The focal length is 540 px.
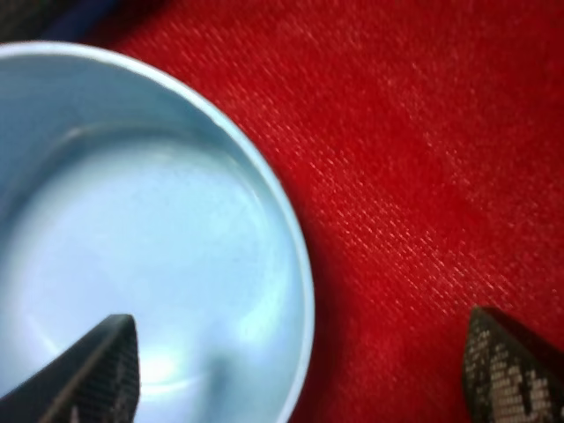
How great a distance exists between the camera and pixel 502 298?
0.166m

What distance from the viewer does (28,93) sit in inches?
5.14

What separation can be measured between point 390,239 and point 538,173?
4.7cm

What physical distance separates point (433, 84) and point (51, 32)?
108 millimetres

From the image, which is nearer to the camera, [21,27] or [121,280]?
[21,27]

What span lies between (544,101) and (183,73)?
0.347 ft

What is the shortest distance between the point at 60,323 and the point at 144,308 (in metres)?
0.028

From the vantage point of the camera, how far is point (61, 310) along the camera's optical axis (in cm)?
17.3

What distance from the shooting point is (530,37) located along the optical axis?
153 mm

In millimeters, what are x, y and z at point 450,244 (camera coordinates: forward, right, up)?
(165, 51, -10)

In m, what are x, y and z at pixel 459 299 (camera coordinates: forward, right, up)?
(0.167, 0.054, -0.027)

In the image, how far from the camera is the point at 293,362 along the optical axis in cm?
12.5

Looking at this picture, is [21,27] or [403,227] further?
[403,227]

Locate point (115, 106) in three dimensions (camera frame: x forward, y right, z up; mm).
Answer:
(146, -46, 29)

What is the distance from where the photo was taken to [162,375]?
0.172 m

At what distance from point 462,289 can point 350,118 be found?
0.063 m

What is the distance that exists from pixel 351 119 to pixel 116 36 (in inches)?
2.93

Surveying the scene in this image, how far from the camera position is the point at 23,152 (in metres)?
0.157

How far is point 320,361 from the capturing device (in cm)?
17.4

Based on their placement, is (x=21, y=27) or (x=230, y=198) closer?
(x=21, y=27)

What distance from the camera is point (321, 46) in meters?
0.158
